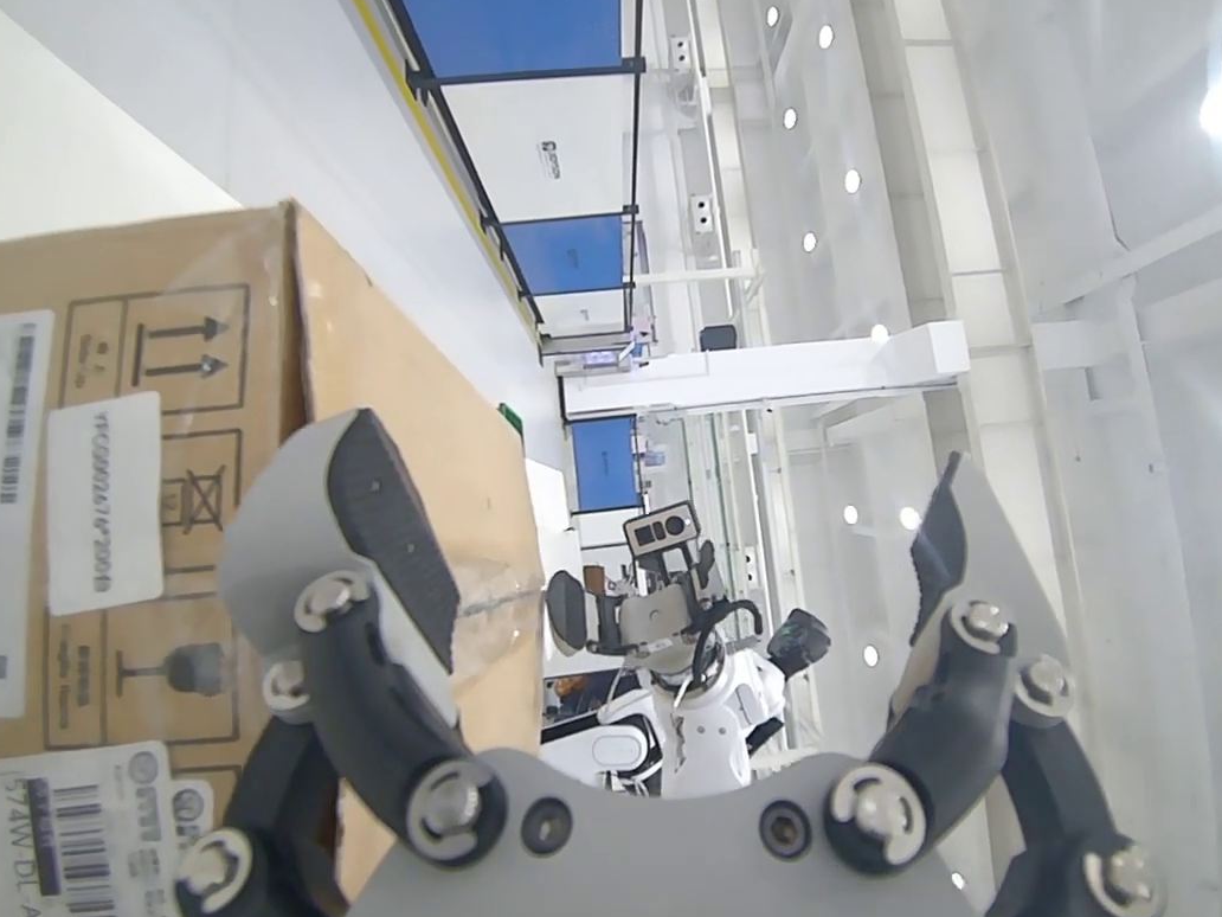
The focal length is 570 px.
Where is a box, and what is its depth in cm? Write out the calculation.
Pixel: (246, 326)
Opposite edges: (216, 215), (216, 806)
Size in the image = 806 - 215 = 591 px
Physical size ≈ 14.2 cm
Distance from the camera = focal length × physical size / size in the image = 570 × 14.2 / 591 = 13.7 cm
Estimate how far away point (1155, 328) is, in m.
3.846
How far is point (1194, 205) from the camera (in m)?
3.431
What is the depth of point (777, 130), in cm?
736.0
